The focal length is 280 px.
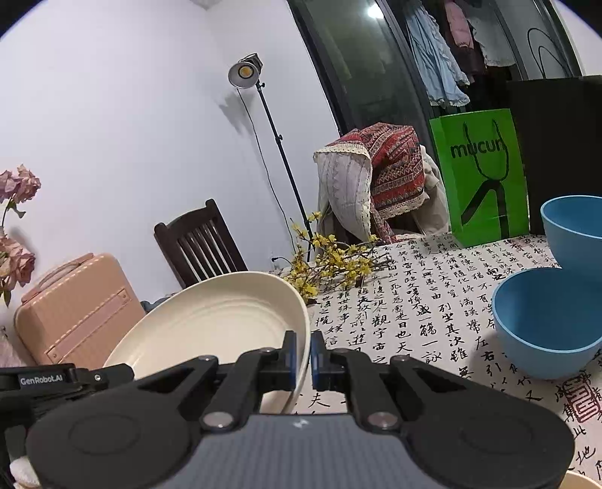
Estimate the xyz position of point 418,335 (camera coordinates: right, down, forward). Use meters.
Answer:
(0.158, 0.087, 0.351)

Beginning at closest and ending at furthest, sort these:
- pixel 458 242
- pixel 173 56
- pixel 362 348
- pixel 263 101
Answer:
pixel 362 348 < pixel 458 242 < pixel 173 56 < pixel 263 101

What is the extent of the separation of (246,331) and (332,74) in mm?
2055

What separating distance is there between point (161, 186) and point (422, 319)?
1045 mm

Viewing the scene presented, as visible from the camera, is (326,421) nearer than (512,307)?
Yes

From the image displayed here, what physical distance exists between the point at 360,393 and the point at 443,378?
28 mm

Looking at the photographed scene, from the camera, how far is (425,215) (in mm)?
1129

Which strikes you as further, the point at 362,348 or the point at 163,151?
the point at 163,151

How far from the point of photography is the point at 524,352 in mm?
184

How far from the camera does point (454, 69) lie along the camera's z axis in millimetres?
1717

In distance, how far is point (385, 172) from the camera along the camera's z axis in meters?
1.022

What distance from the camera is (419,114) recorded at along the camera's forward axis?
5.441ft

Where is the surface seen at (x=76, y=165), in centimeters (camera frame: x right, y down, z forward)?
(-70.9, -33.5, 61.7)

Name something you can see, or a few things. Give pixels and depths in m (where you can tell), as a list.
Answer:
- green paper bag [482, 177]: 0.451 m
- black bag [561, 151]

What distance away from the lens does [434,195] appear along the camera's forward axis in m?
1.064

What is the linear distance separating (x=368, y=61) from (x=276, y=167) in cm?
107.8

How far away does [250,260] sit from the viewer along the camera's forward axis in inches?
61.11

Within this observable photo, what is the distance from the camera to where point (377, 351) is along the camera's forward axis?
1.164 ft
